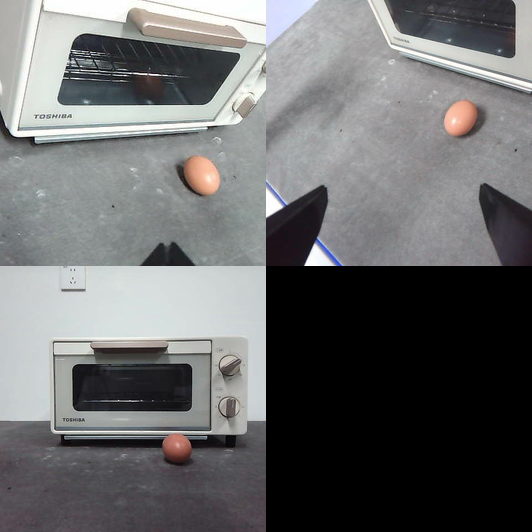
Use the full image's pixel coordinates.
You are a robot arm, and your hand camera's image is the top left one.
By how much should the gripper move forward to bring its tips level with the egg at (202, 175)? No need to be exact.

Around 32 cm.

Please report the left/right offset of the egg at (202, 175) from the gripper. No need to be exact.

4 cm to the right.

